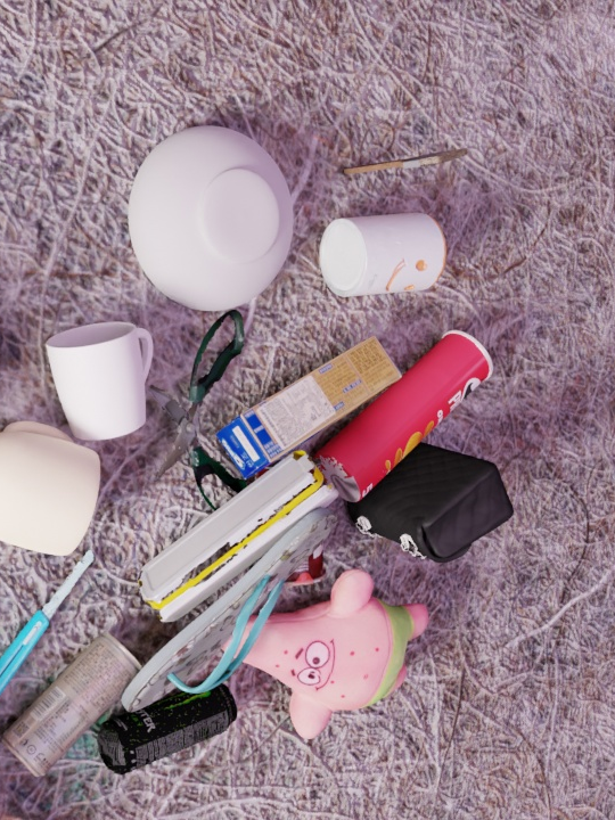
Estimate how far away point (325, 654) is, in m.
1.044
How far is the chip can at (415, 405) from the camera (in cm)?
113.2
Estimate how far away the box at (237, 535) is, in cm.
99.7
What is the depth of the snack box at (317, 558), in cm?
106.6
